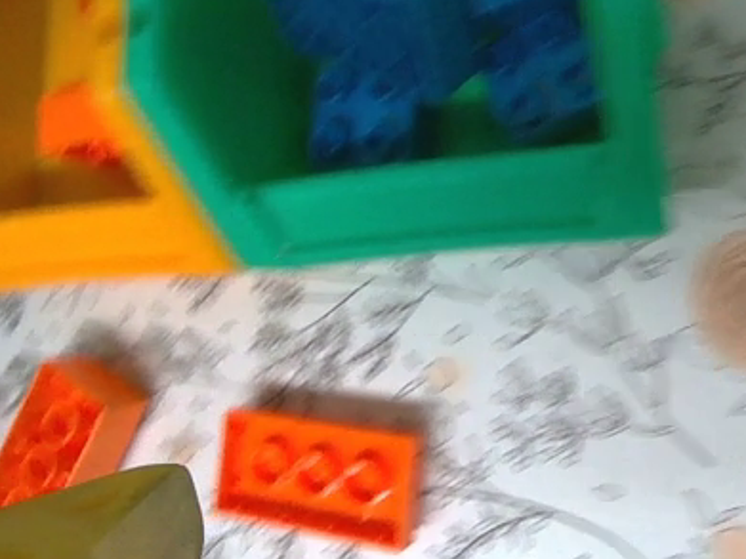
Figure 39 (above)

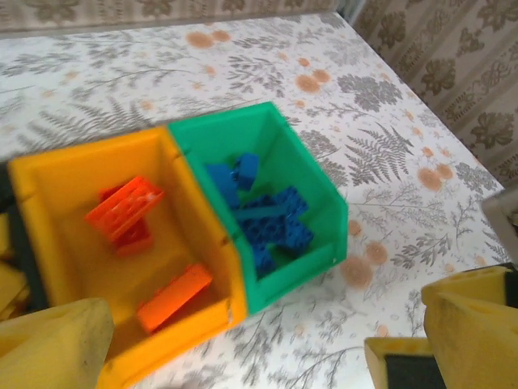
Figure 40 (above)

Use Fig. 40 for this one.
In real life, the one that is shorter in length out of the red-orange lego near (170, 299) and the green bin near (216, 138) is the red-orange lego.
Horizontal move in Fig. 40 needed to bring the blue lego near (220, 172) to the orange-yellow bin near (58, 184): left.
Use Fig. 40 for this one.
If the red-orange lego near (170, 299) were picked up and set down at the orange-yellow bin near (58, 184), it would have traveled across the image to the left.
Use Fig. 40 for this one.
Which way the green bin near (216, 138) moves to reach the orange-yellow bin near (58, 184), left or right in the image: left.
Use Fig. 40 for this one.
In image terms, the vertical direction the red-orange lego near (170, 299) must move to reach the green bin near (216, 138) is up.
